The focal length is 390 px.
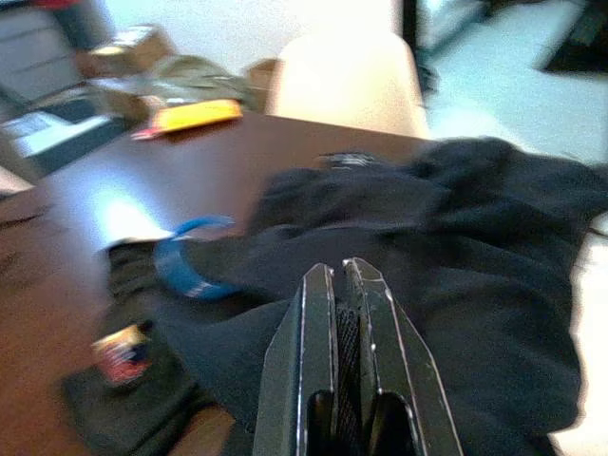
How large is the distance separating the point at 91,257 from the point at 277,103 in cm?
50.2

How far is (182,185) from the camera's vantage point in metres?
0.53

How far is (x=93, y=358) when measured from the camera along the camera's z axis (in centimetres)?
32.3

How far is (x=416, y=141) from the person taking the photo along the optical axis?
1.705ft

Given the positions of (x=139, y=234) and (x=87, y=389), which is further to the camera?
(x=139, y=234)

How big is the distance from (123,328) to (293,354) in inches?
12.02

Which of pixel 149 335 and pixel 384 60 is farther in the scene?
pixel 384 60

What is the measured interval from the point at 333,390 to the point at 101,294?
387 mm

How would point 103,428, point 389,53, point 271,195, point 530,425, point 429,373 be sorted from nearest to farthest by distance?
point 429,373 → point 530,425 → point 103,428 → point 271,195 → point 389,53

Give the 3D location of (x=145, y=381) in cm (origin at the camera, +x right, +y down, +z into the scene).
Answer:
(-12.0, 11.7, 28.9)

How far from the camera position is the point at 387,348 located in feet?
0.22

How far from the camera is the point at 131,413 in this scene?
275mm

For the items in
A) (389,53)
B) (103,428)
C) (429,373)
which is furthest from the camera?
(389,53)

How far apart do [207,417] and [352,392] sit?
0.784 feet

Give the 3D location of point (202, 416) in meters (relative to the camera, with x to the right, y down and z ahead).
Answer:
(-0.073, 0.136, 0.274)

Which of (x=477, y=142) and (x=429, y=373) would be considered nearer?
(x=429, y=373)

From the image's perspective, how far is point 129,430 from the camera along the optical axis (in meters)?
0.27

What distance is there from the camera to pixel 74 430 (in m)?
0.28

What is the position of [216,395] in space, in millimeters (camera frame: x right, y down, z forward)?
(-22, 41, 94)

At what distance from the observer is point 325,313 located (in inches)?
3.00

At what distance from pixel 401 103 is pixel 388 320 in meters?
0.69

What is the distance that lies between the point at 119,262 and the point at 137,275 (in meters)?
0.03

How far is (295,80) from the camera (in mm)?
771
